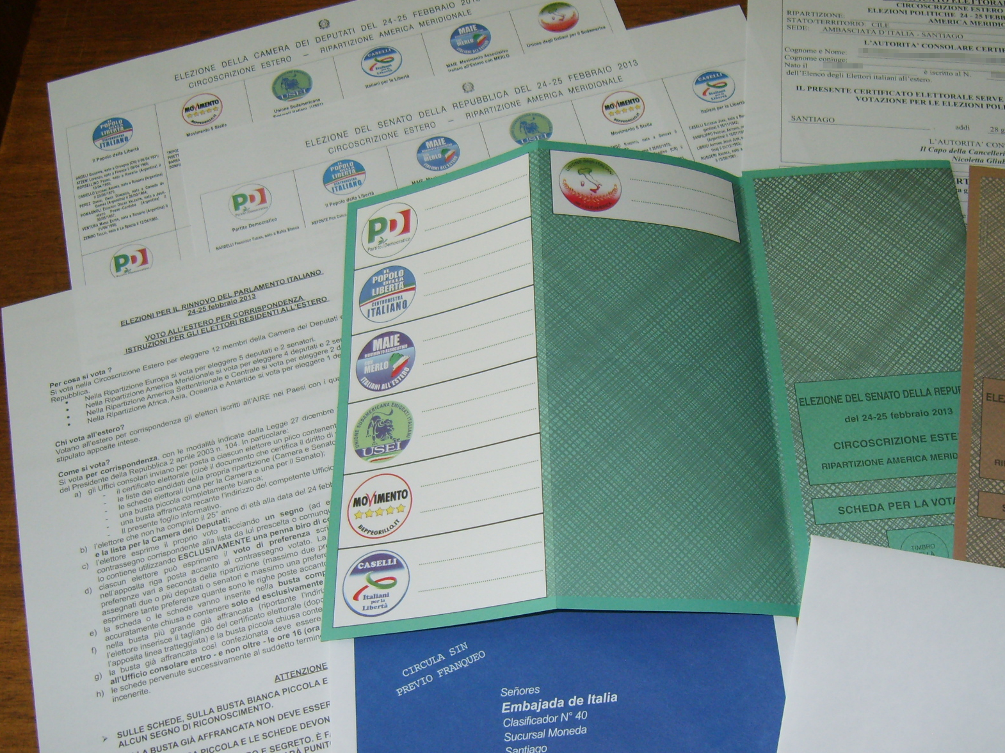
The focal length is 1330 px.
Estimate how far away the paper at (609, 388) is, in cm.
59.0
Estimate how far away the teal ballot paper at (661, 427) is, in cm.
59.0
